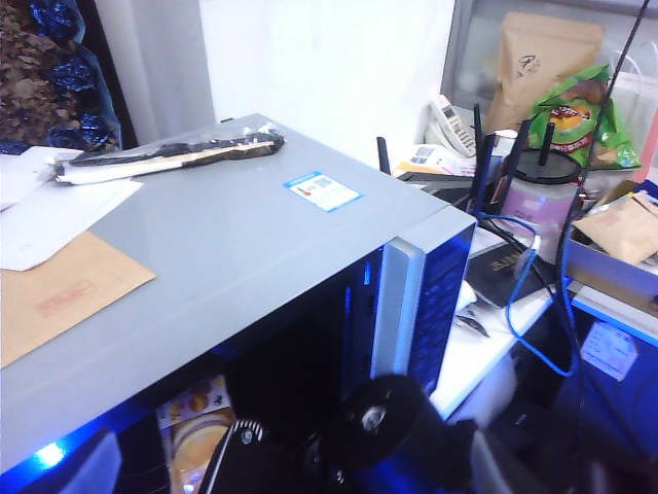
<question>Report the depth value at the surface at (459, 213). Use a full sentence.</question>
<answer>The depth of the surface at (459, 213) is 40.5 centimetres.</answer>
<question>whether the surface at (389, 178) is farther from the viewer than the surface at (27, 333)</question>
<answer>Yes.</answer>
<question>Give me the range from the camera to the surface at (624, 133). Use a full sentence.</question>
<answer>The scene depth at the surface at (624, 133) is 86.5 centimetres.</answer>
